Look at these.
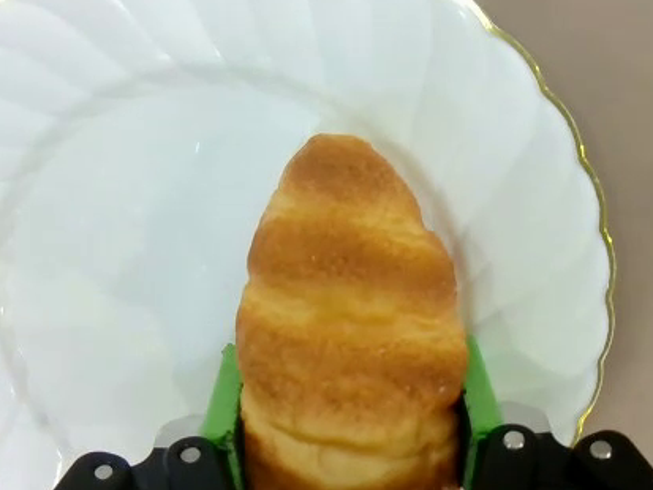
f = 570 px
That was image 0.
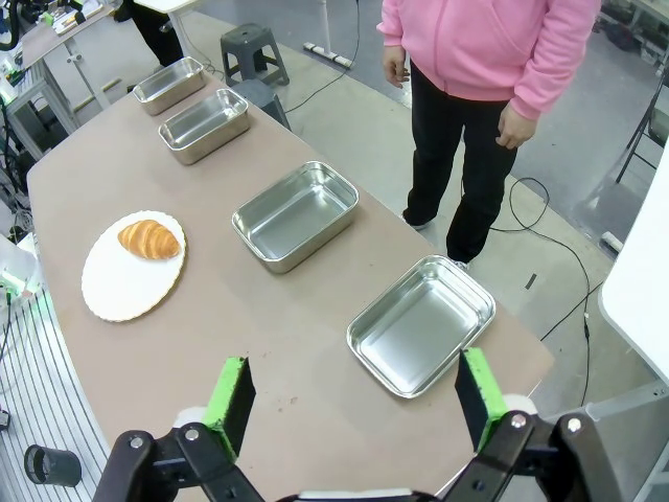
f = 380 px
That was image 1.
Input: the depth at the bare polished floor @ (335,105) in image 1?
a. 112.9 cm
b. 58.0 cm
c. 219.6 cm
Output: c.
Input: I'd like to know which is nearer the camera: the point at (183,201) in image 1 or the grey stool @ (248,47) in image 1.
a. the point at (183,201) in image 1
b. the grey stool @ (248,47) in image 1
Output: a.
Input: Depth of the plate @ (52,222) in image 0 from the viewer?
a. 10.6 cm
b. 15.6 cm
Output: b.
